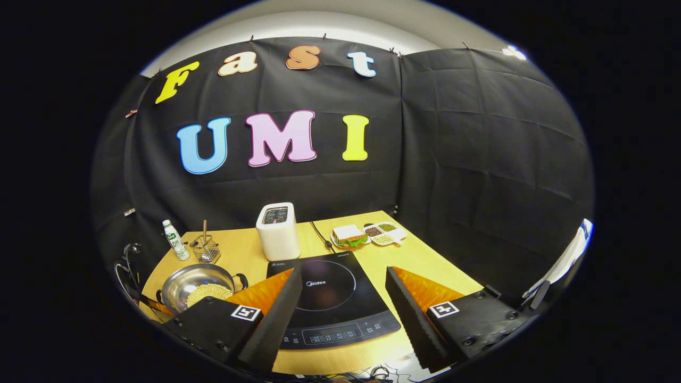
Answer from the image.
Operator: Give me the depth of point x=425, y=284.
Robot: 3.8in
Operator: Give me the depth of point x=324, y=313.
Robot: 10.7in
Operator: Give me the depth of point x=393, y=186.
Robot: 44.5in
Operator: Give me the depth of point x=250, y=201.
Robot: 32.3in
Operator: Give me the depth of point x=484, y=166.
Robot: 24.4in
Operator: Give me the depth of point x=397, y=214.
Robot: 47.0in
